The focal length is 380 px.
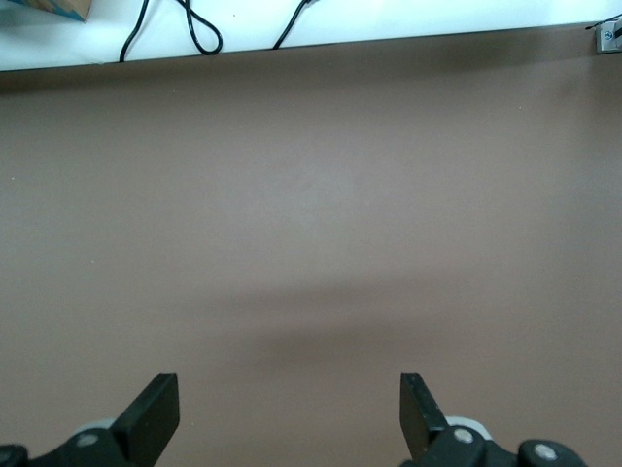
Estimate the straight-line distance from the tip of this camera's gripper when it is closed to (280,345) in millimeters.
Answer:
408

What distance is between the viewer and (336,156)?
556mm

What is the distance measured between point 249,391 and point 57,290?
32.7 centimetres

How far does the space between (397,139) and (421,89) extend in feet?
0.272

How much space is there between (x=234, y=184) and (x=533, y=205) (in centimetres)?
44.2

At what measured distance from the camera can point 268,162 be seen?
1.831 feet

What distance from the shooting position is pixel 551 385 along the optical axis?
0.553 metres

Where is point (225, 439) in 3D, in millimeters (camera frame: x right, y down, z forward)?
(-132, 301, 559)

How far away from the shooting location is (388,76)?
21.86 inches

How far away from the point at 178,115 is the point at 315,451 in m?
0.542

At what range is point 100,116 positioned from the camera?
22.13 inches

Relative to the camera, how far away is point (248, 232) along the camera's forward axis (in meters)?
0.559

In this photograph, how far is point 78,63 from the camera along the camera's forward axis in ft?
1.823

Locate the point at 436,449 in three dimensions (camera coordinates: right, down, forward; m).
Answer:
(0.032, 0.056, 0.099)

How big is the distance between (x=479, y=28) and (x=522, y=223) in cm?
29.3

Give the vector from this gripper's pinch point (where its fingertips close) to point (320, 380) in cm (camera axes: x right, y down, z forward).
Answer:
(2.0, 15.0, 39.3)

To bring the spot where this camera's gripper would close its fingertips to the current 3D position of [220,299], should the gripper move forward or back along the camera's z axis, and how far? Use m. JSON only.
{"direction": "forward", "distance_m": 0.395}

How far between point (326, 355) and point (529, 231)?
1.155ft

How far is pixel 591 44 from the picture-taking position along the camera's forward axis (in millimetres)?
550

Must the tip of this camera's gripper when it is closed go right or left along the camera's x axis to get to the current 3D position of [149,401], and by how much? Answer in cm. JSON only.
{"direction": "left", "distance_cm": 4.6}

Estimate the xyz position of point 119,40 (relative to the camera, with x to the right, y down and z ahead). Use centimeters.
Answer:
(-28.9, -29.2, 55.3)

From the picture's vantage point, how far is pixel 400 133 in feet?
1.821
